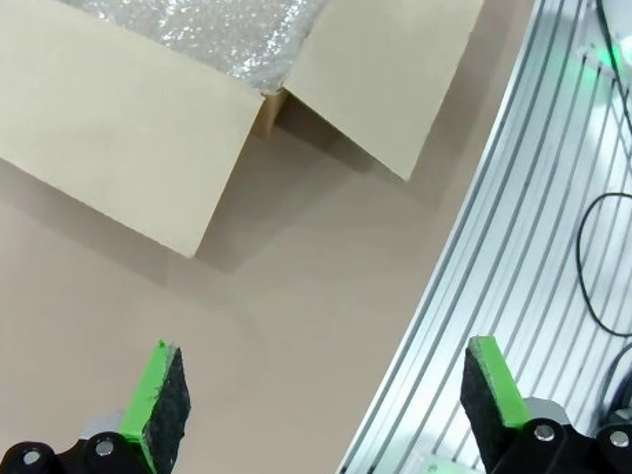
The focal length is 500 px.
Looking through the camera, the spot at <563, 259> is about 60.2 cm away.
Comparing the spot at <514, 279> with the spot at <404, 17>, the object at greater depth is the spot at <514, 279>.
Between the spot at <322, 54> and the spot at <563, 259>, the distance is 46.2 cm.
